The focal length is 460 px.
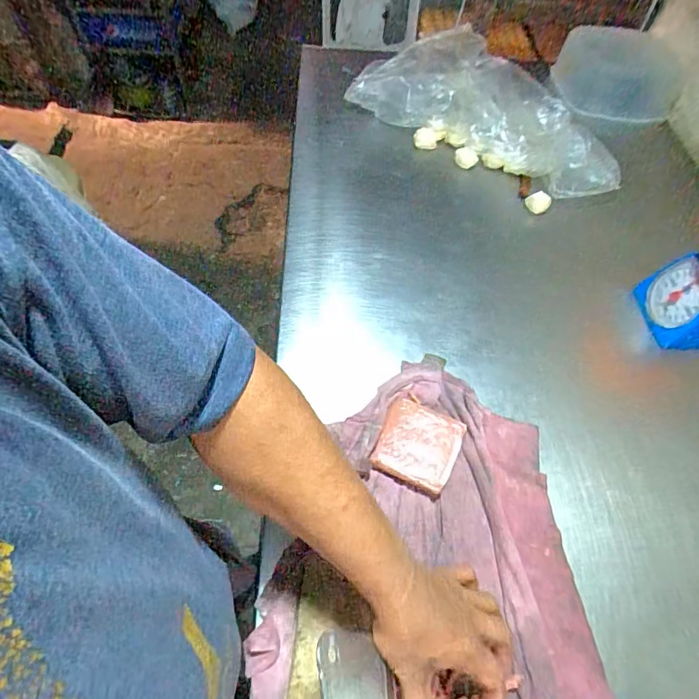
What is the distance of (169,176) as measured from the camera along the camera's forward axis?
209.8 centimetres

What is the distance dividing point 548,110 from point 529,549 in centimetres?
73.9

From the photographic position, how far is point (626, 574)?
544 millimetres

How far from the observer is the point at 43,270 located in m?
0.186

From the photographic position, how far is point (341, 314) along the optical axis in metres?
0.718

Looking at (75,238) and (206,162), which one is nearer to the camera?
(75,238)

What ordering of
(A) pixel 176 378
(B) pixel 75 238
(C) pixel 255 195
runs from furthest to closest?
(C) pixel 255 195 > (A) pixel 176 378 > (B) pixel 75 238

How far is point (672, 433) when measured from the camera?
638mm

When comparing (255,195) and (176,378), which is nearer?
(176,378)

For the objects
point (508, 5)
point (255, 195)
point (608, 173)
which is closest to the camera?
point (608, 173)

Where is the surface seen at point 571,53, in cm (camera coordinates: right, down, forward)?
(51.1, -68.2, 105.2)

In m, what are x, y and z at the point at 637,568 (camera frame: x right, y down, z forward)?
(0.346, 0.263, 0.548)

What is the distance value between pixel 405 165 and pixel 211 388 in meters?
0.737

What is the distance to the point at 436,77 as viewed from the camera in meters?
0.931

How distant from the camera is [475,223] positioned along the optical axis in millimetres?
877

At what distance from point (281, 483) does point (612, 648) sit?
44.5cm

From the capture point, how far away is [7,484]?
16.4 centimetres

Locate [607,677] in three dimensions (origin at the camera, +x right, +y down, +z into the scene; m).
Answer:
(0.274, 0.350, 0.486)

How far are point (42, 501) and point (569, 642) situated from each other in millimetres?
553

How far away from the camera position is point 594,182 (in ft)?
2.815

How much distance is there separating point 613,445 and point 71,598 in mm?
660

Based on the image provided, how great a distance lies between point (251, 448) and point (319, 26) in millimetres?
2368

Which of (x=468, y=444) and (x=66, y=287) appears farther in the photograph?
(x=468, y=444)
